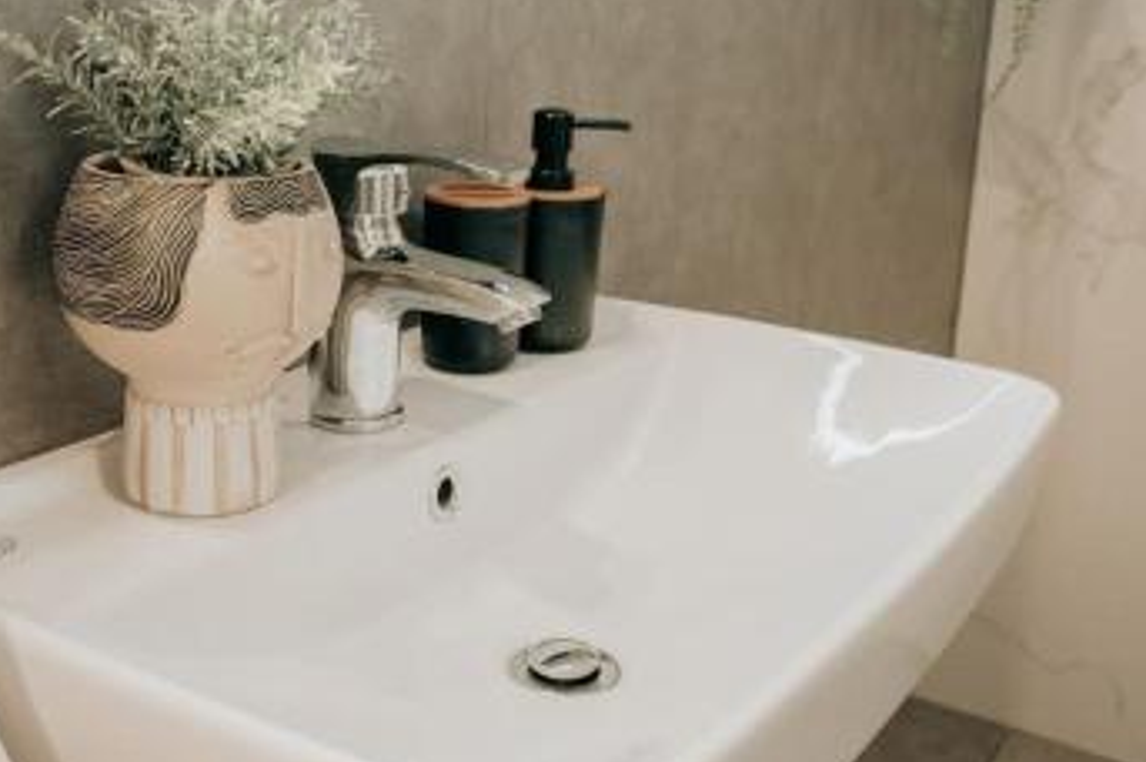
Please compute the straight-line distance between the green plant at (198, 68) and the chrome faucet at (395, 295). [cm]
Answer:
22.0
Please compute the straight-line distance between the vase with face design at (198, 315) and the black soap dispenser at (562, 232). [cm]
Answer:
40.3
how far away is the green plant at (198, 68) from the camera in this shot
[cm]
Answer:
124.6
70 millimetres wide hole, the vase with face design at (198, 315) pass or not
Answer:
no
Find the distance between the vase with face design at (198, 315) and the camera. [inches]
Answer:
48.3
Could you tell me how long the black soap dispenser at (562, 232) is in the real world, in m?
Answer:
0.166
